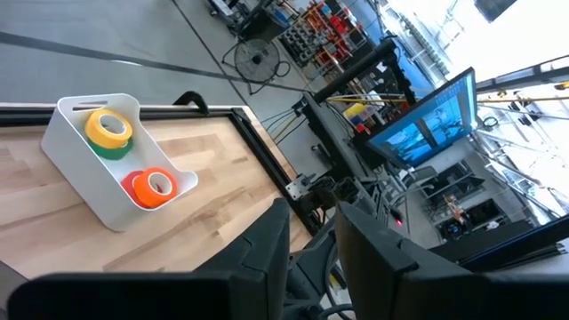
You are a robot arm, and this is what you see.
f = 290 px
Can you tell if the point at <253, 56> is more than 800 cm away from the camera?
No.
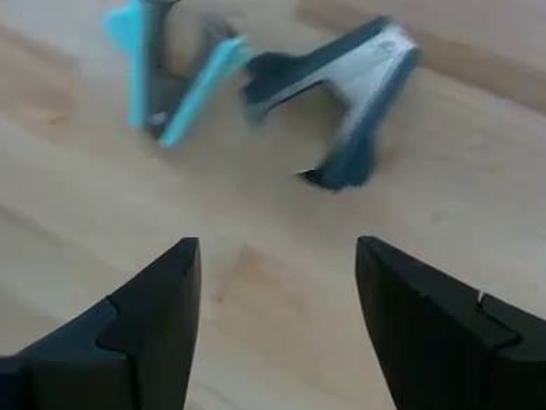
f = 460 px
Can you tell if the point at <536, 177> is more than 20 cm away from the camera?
No.
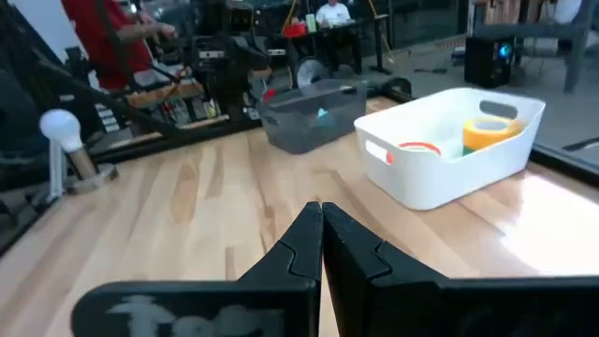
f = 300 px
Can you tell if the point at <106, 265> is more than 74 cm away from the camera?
No.
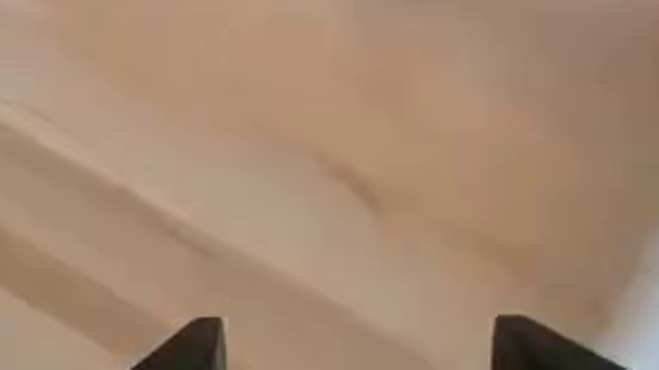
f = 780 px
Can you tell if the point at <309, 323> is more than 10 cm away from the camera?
Yes.
